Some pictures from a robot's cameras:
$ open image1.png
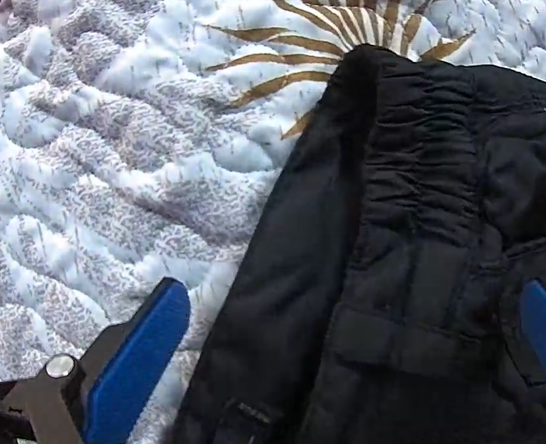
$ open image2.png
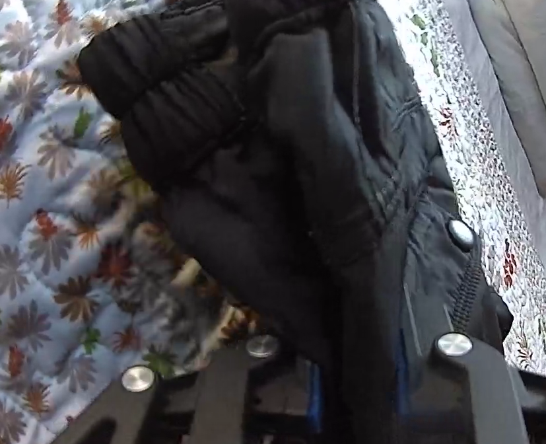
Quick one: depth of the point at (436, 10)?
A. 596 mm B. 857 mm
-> A.
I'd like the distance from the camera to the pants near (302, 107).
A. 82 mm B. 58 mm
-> A.
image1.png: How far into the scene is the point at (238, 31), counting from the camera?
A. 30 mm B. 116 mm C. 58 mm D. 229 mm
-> D.
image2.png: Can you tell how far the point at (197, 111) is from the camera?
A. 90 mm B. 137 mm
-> A.
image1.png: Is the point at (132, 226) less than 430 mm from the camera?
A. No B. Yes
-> B.
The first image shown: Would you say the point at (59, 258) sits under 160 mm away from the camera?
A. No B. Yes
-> A.
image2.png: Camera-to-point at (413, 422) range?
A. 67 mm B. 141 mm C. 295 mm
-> A.
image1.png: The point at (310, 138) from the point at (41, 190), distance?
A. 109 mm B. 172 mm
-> B.
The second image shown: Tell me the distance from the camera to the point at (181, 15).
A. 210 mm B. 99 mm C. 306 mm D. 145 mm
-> B.
